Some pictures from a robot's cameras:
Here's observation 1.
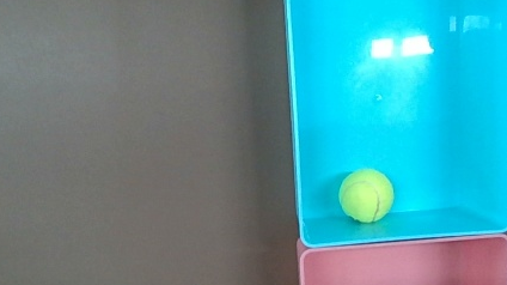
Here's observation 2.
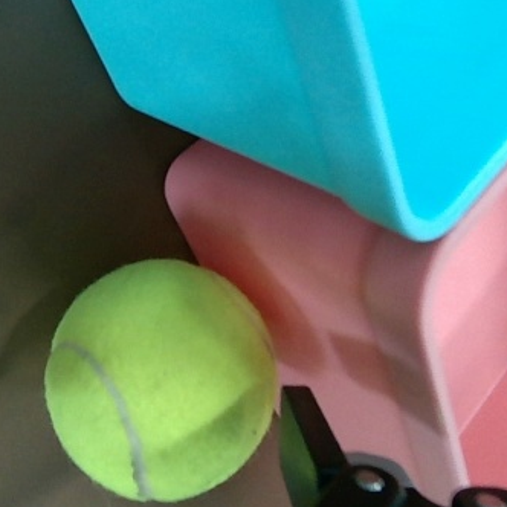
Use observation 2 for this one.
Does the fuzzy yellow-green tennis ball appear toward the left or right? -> left
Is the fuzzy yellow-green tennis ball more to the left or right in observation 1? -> right
